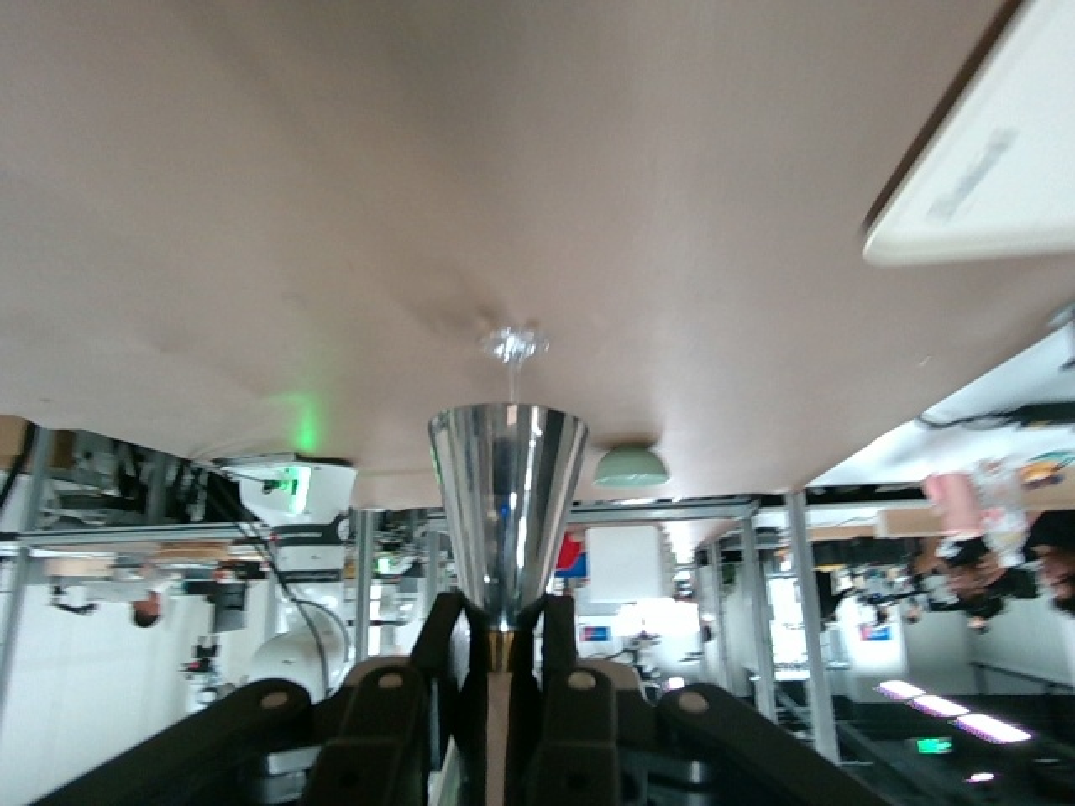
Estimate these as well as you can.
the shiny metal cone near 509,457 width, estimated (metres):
0.027
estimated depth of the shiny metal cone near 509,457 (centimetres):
13.8
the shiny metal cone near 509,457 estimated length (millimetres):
44
